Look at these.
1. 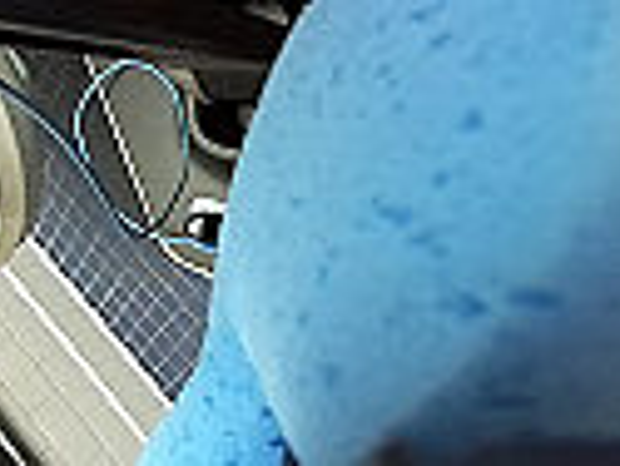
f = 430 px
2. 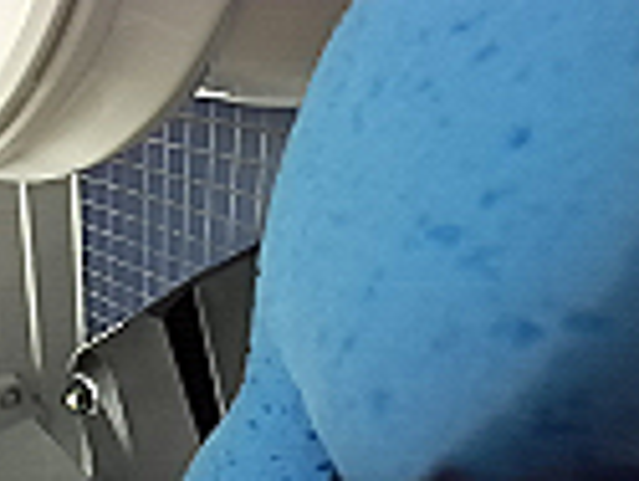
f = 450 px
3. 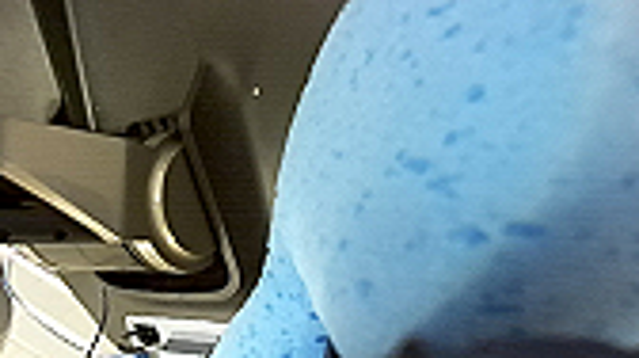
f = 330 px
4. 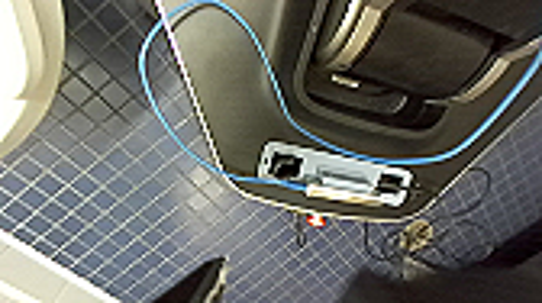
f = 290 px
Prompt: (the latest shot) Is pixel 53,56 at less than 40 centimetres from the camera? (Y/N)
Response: Y

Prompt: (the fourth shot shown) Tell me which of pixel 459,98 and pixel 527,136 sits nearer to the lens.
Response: Pixel 459,98

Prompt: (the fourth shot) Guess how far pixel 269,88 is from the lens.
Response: 34.6 centimetres

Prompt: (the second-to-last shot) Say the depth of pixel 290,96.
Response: 29.7 centimetres

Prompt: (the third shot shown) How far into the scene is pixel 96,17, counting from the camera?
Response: 37.3 centimetres

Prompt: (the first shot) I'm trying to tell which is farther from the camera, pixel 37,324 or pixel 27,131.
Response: Pixel 37,324

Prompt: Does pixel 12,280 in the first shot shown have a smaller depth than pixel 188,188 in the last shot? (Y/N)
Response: N

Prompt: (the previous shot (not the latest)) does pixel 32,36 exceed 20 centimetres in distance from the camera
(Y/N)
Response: Y

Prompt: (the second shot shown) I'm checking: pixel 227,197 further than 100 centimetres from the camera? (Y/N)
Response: N

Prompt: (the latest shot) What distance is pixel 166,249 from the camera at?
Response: 80.0 centimetres

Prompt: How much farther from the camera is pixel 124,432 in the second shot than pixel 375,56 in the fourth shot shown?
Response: 24.7 centimetres

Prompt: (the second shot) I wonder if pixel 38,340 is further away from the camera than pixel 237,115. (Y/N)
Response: Y

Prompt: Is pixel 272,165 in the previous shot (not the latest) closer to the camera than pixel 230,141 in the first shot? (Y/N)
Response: Y

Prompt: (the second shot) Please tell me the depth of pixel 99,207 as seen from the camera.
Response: 92.0 centimetres

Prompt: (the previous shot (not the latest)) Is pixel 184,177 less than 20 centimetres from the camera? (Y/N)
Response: N

